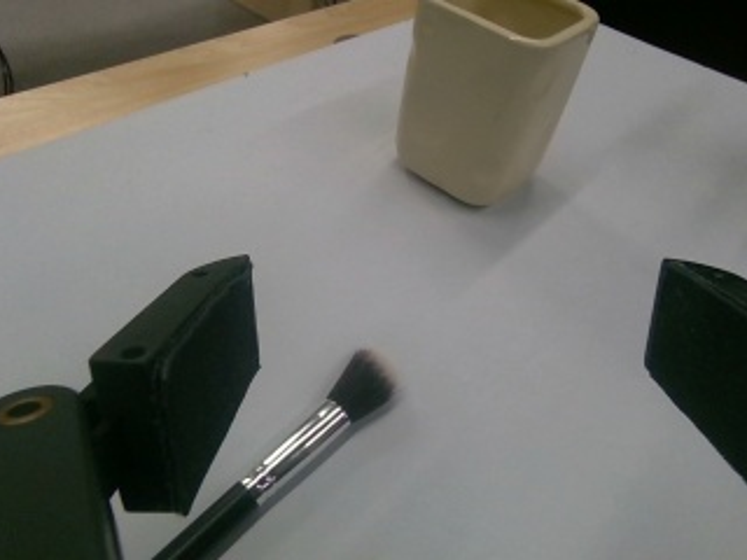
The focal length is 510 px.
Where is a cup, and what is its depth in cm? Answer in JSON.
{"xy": [491, 99], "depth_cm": 26.3}
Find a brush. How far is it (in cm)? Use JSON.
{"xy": [313, 439], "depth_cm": 20.3}
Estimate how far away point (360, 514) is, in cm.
18.9
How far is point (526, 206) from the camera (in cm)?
33.1
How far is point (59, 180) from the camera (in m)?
0.28
